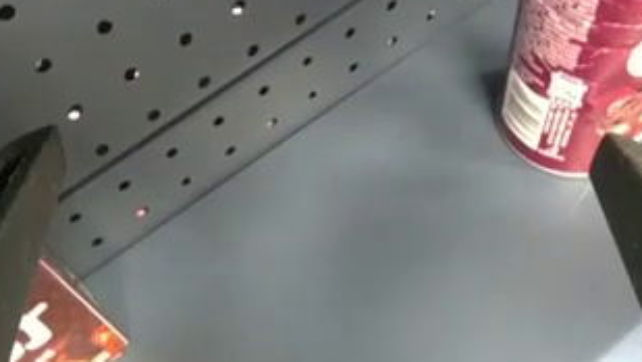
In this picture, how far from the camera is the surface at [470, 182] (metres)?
I'd say 0.312 m.
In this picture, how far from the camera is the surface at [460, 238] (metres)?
I'd say 0.297 m.
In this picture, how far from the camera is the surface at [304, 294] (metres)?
I'd say 0.290 m.
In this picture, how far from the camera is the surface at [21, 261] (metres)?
I'd say 0.105 m.
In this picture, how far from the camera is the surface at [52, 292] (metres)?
I'd say 0.234 m.
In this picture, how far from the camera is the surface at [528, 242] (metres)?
I'd say 0.292 m.
